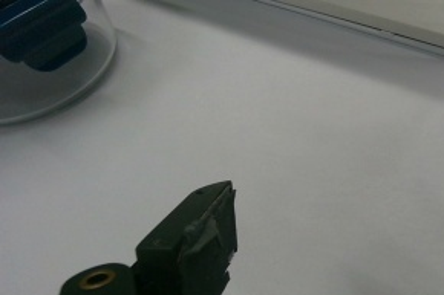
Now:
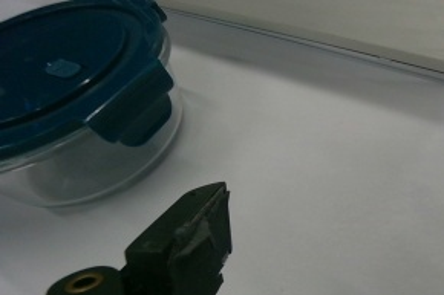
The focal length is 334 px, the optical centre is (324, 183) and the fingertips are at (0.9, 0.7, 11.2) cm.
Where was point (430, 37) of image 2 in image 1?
[435, 11]
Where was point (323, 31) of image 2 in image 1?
[323, 0]
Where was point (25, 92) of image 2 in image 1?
out of view
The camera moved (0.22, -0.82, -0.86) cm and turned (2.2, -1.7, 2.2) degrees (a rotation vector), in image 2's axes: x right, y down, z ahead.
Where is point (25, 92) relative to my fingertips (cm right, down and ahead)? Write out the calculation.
Match in image 1: out of view, so can't triangulate
Estimated depth ≈ 16.6 cm
Right of the camera ≈ -15.0 cm
Down from the camera ≈ -4.6 cm
Offset = (right, down, depth) - fingertips = (-15.0, -4.6, 16.6) - (0.9, 0.7, 11.2) = (-15.9, -5.3, 5.4) cm
Between the fingers? no
